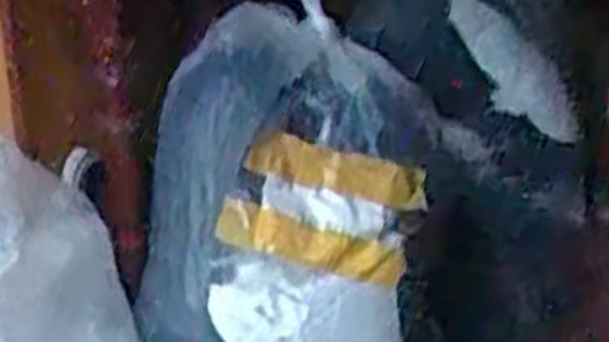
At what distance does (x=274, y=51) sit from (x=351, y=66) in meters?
0.164

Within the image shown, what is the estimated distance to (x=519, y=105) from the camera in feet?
6.716

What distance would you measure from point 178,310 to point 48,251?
215 millimetres

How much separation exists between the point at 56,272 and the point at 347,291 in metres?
0.434

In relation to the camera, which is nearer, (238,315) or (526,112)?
(238,315)

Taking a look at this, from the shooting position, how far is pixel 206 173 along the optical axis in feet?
5.615

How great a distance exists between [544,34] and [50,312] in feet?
2.759

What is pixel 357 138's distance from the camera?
180.6cm

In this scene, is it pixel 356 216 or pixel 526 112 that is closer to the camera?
pixel 356 216

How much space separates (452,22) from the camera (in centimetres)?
204.0

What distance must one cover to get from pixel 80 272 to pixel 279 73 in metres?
0.425

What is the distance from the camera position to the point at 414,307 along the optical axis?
1785 mm

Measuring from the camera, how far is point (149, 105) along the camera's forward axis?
1.740m

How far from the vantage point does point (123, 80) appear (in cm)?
172.4

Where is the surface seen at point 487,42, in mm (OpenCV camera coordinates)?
(307, -215, 1974)

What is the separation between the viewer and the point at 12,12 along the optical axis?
1.758m

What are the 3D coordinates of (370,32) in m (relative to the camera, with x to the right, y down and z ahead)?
(0.128, -0.268, 2.276)

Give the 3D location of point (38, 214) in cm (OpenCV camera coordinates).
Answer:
(-38.7, 6.4, 168.7)

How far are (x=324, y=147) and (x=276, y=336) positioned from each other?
0.298 metres

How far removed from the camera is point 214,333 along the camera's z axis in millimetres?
1735
